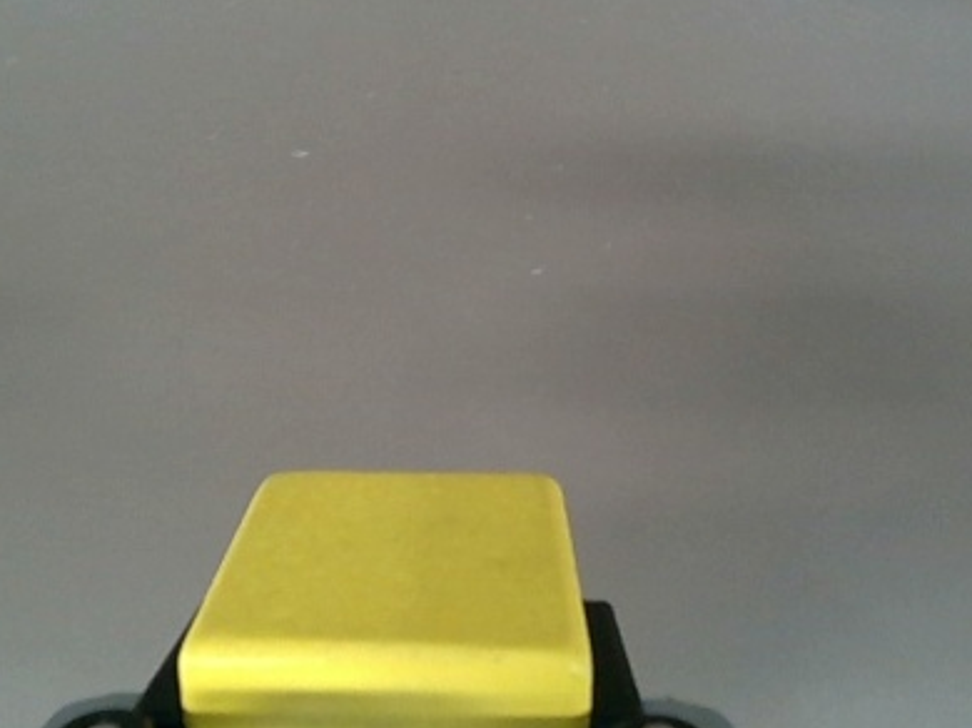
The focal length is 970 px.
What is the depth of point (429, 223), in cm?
46.0
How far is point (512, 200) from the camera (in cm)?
45.8
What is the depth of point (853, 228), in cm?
47.6
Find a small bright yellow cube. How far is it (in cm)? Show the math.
Position in the image: (385, 661)
Edges: (180, 685), (589, 685)
Apparent size = 589 - 180 = 409 px
Actual size: about 5.0 cm
Depth = focal length * actual size / apparent size = 970 * 5.0 / 409 = 11.9 cm
